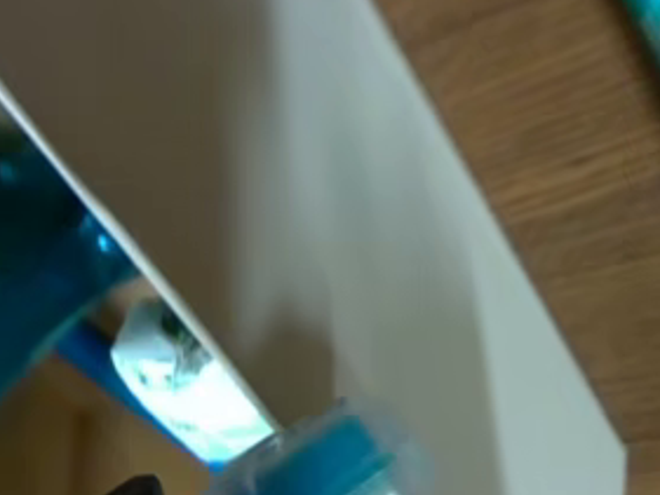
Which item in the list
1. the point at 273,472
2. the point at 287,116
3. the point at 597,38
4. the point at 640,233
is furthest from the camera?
the point at 640,233

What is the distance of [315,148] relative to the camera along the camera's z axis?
0.139 meters

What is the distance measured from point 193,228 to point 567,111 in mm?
104

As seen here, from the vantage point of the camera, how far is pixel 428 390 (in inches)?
5.62

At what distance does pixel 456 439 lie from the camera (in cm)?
14.6

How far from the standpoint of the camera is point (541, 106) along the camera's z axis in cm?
17.6

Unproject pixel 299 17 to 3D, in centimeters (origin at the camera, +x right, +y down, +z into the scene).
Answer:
(-0.5, -4.5, 15.0)

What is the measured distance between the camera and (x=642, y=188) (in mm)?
178

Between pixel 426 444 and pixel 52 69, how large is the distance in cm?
8.4

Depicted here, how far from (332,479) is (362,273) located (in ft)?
0.173

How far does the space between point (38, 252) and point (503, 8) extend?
113 mm

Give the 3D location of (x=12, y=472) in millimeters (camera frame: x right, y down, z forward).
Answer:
(-106, 77, 284)

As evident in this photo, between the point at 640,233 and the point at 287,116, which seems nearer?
the point at 287,116

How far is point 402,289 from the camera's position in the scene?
5.81 inches

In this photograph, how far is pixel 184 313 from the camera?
103mm

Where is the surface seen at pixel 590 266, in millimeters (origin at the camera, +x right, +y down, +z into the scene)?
(69, 5, 194)

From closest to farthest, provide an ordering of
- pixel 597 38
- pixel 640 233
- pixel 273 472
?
pixel 273 472 → pixel 597 38 → pixel 640 233

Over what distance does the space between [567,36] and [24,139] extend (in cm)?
15.8

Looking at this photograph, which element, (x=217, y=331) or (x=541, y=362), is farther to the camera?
(x=541, y=362)

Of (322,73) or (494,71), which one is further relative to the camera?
(494,71)

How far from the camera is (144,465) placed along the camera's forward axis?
0.311m

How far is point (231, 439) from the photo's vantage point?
0.756 ft
